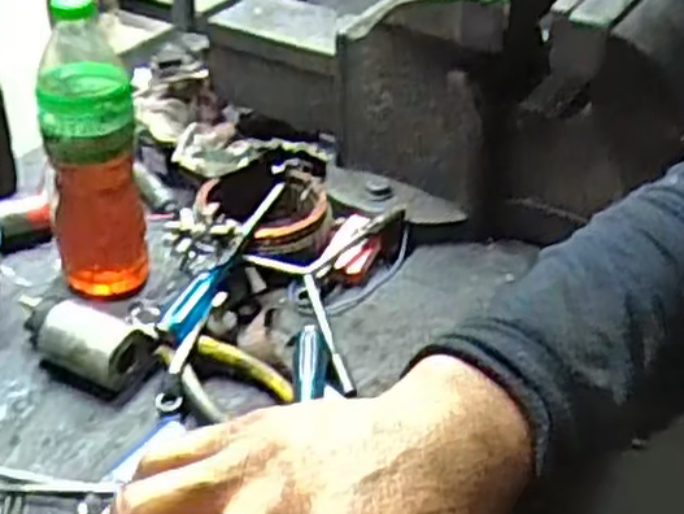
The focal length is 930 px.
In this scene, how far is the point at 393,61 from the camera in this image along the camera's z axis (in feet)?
2.99

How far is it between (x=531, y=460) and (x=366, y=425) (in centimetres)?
6.1

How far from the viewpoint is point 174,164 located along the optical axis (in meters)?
0.95

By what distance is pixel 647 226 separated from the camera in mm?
420

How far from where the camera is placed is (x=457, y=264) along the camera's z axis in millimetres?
909

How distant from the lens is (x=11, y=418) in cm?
72.4

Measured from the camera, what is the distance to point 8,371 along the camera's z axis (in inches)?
29.89

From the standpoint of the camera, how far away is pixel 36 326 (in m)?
0.76

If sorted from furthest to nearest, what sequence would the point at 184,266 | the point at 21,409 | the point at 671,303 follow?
the point at 184,266 → the point at 21,409 → the point at 671,303

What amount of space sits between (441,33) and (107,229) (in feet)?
1.17

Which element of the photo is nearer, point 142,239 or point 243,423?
point 243,423

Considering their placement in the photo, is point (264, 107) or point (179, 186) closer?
point (179, 186)

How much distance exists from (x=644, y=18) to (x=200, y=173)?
1.472 ft

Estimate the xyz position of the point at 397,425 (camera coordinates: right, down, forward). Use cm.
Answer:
(2.0, 6.1, 33.5)

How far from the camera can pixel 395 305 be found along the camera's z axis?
88.2 centimetres

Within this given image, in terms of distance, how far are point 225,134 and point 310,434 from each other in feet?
2.63

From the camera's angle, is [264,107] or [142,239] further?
[264,107]

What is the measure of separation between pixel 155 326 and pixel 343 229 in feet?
0.77

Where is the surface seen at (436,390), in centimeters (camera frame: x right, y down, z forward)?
(3.6, 5.0, 34.9)

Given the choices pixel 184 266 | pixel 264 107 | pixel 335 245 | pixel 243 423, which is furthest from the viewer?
pixel 264 107

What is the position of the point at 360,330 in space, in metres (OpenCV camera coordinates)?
(0.016, 0.066, 0.838)

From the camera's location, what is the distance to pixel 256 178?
3.084 feet

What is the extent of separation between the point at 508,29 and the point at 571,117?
105 millimetres
